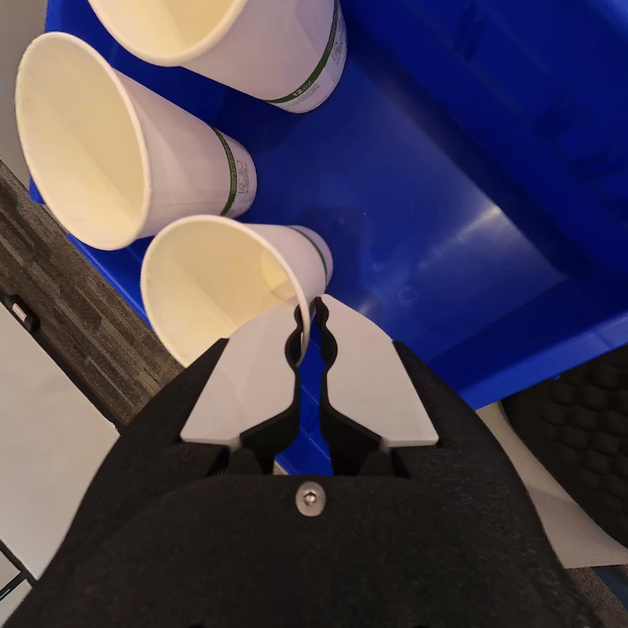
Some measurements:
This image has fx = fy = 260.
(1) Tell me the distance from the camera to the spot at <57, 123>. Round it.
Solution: 13 centimeters
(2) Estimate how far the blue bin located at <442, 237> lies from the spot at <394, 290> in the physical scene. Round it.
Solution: 5 centimeters
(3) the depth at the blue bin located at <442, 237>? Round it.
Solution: 18 centimeters
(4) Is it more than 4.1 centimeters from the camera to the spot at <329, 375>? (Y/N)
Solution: Y
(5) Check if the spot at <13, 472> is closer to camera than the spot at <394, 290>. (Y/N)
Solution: N
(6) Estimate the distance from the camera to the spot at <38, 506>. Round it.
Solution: 157 centimeters
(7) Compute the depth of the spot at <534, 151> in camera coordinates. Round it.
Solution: 12 centimeters
